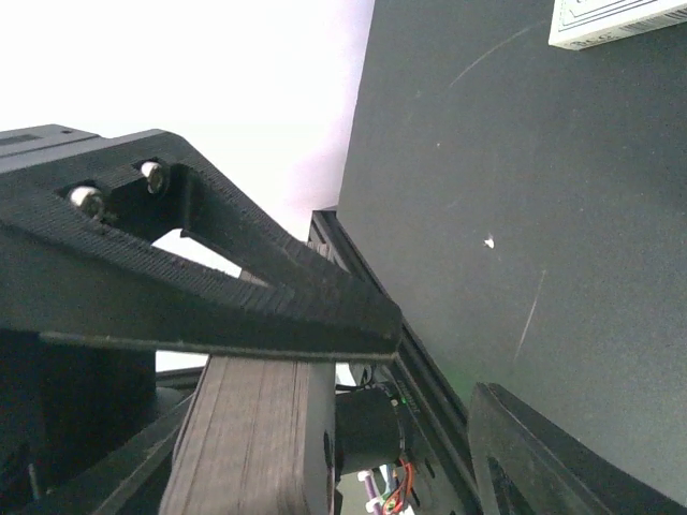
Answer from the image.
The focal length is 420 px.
camera range to pixel <313, 393>: 0.071 m.
pixel <123, 161> camera distance: 0.085 m.
pixel <540, 268> compared to pixel <189, 30>, nearer: Pixel <540, 268>.
camera range to pixel <142, 380>: 0.139 m.
nearest pick (pixel <672, 400>, pixel <573, 376>): Pixel <672, 400>.
measured distance pixel <672, 400> to pixel <573, 376>: 0.045 m.
